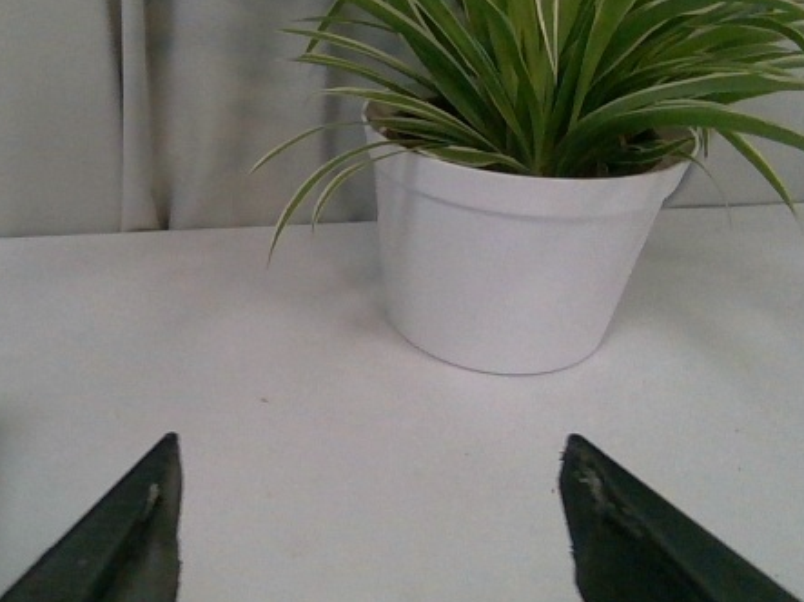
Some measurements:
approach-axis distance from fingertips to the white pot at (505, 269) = 255 mm
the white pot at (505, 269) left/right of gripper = right
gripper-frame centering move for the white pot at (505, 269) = 99 mm right; 110 mm down
